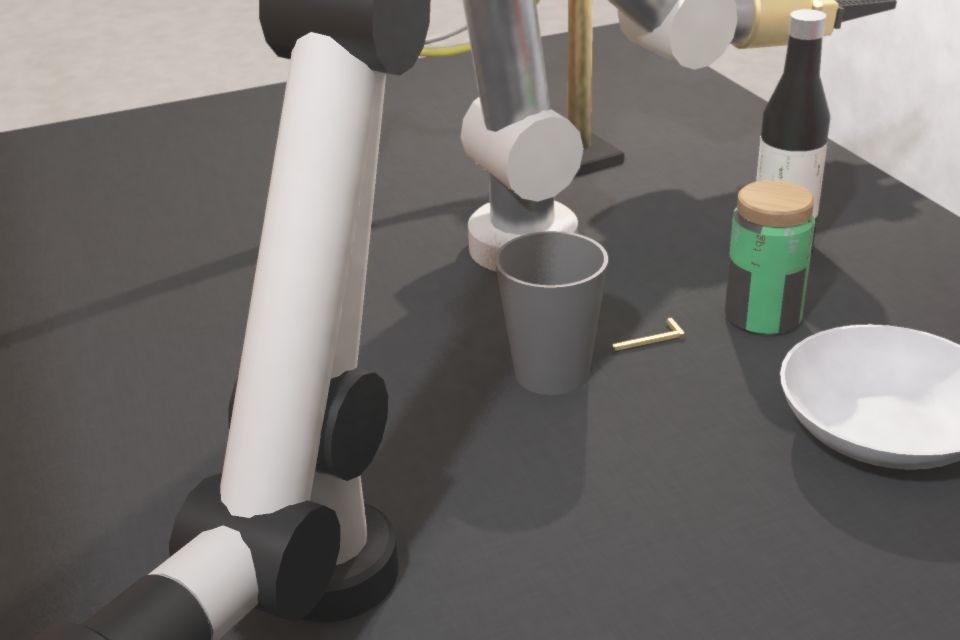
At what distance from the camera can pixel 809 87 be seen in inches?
40.55

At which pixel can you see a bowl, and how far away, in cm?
(878, 394), 92.4 cm

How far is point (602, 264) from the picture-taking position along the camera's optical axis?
91.8 cm

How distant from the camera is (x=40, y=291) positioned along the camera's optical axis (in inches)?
44.09

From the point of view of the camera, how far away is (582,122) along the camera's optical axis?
1.292 meters

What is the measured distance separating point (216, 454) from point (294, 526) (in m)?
0.285

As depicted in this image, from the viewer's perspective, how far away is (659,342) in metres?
1.004

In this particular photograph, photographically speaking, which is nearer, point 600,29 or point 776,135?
point 776,135

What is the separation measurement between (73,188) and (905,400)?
911 millimetres

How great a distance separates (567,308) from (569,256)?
0.249ft

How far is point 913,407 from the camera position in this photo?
2.982ft

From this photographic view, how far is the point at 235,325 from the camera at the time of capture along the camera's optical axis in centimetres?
105.5

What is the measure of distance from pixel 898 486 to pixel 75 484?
609mm

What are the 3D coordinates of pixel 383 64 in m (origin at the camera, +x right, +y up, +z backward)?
(-0.052, 0.139, -0.631)

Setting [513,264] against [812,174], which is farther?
[812,174]

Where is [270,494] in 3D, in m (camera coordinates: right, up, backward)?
(-0.116, -0.097, -0.643)

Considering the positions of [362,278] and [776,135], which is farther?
[776,135]

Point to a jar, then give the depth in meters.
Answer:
[769,257], 0.961 meters

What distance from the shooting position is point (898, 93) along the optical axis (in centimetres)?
167.9
